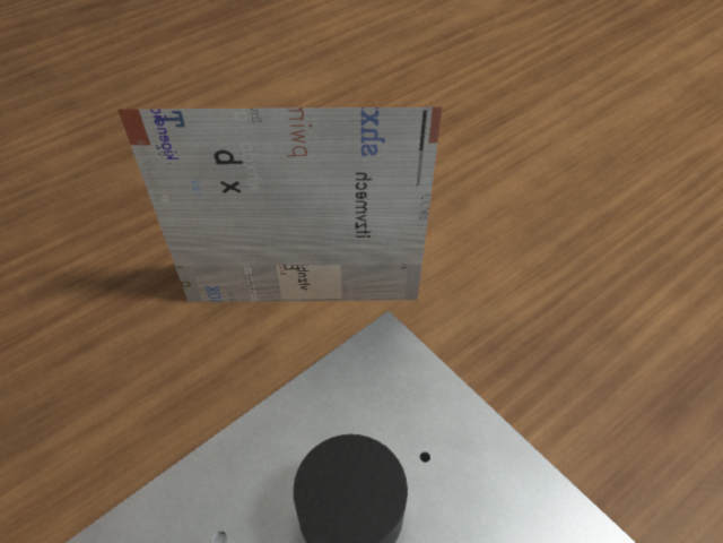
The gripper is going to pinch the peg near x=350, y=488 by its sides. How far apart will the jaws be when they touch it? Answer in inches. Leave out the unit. 1.8
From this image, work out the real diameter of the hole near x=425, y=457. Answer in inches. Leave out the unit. 0.2
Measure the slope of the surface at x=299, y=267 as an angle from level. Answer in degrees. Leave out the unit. 90
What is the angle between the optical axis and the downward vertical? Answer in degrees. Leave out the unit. 38
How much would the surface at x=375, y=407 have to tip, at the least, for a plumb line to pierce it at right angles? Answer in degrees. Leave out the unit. 0
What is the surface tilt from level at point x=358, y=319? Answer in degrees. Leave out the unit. 0
